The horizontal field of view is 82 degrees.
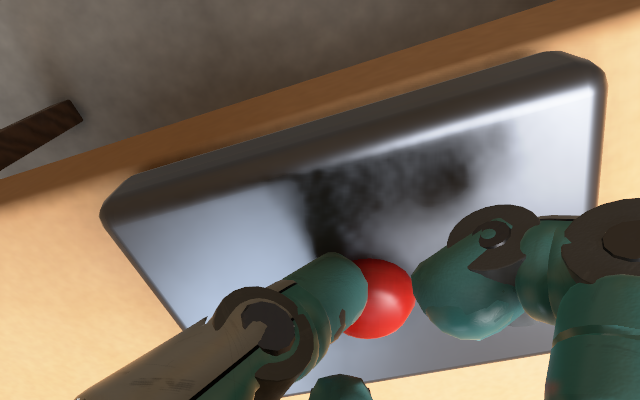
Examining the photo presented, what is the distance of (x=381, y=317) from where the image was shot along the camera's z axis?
0.123m

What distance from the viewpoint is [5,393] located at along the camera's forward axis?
229mm

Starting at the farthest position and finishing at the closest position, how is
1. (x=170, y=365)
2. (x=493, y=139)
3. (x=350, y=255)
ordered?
(x=350, y=255), (x=493, y=139), (x=170, y=365)

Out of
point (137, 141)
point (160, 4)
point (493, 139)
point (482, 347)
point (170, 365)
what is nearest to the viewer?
point (170, 365)

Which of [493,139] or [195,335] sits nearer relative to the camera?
[195,335]

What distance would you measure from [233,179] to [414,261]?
6.6 cm

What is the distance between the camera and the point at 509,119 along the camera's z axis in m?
0.099

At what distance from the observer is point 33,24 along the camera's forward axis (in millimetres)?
836

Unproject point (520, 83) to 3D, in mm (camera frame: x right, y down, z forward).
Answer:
(54, -31, 98)

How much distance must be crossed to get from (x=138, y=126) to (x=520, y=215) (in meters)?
1.036

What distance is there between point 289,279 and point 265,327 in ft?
0.079

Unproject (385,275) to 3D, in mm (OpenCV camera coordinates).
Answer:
(21, 25, 120)

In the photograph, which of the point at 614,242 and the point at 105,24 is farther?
the point at 105,24

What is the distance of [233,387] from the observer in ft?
0.212

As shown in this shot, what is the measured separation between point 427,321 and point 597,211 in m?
0.082

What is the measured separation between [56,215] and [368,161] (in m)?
0.138

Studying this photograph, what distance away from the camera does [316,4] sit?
0.804 meters

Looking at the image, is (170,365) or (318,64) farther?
(318,64)

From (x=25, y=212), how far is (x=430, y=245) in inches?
6.58

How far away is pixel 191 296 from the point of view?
0.447 feet

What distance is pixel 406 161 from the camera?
0.106 m

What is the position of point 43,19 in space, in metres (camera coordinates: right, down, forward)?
(-0.624, -0.408, 0.830)

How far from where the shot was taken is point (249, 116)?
0.154 m
